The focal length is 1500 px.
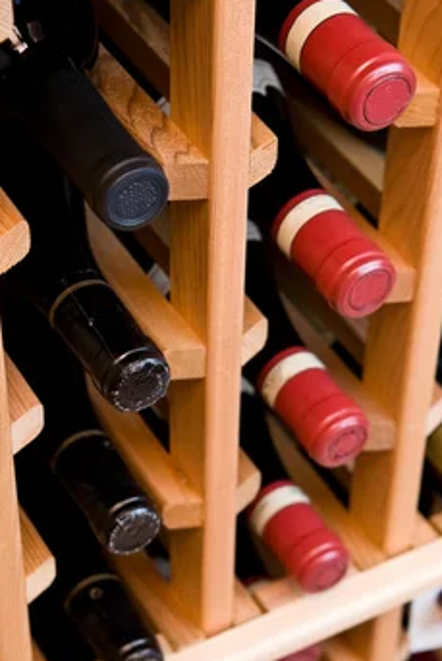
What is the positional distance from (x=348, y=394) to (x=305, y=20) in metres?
0.25

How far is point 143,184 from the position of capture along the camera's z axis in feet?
2.08

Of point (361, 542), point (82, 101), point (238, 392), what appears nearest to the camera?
point (82, 101)

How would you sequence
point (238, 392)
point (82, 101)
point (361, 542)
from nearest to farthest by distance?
point (82, 101), point (238, 392), point (361, 542)

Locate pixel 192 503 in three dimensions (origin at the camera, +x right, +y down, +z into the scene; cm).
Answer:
(-2, 10, 82)

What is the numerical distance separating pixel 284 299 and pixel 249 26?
0.34 m

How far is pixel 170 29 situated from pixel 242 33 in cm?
4

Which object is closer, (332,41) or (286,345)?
(332,41)

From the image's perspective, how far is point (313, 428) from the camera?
2.65 ft

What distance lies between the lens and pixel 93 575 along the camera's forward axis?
2.77ft

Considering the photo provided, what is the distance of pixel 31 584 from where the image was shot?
778 millimetres

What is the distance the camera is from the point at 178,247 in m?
0.74

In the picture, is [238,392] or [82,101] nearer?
[82,101]

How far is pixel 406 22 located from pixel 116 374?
23cm

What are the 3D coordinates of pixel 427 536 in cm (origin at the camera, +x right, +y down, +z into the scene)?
(13, 13, 94)

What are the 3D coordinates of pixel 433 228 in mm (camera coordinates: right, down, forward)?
(111, -54, 791)

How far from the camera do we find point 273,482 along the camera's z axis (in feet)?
3.03

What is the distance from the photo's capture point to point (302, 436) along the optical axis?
820 mm

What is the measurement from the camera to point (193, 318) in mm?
760

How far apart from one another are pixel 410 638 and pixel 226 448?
27 centimetres

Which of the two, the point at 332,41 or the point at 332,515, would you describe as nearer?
the point at 332,41

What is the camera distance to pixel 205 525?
0.83 metres

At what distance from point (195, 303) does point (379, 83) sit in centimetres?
15
